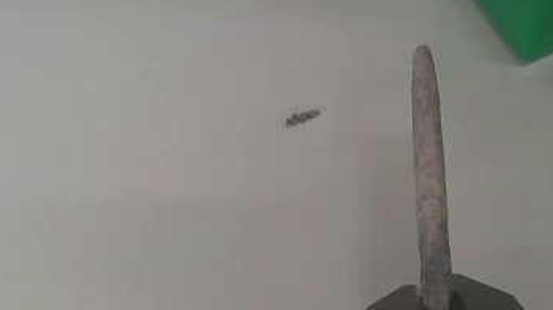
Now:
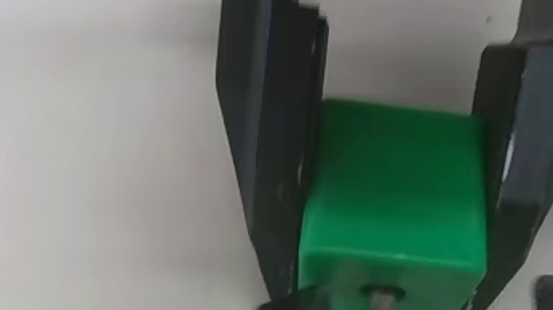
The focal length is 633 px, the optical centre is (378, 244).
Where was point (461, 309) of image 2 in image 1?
moved
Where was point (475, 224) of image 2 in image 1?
moved
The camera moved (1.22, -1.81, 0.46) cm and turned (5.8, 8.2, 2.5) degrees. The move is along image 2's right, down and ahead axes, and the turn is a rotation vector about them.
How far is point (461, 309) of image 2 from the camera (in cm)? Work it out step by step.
In image 1: it moved, so can't triangulate
Depth by eye ~ 10.5 cm
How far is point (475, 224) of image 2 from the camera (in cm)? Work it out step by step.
In image 1: it moved, so can't triangulate
Depth by eye ~ 9.7 cm
